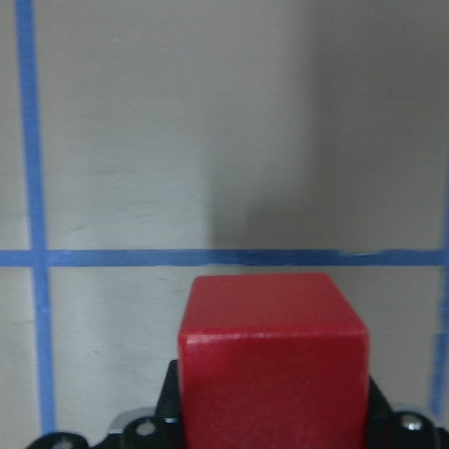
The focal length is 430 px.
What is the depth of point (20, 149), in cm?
25.9
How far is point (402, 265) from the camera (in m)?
0.272
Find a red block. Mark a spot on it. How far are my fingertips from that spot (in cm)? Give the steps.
Where the fingertips would meet: at (263, 381), depth: about 16.0 cm
Red block: at (274, 345), depth: about 11.3 cm
Ahead = object depth - fingertip depth = 11.3 - 16.0 = -4.7 cm
Right of the fingertips: about -0.1 cm
Down from the fingertips: about -2.7 cm
Distance = sqrt(ahead^2 + right^2 + down^2) = sqrt((-4.7)^2 + (-0.1)^2 + (-2.7)^2) = 5.4 cm
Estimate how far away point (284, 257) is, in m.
0.270
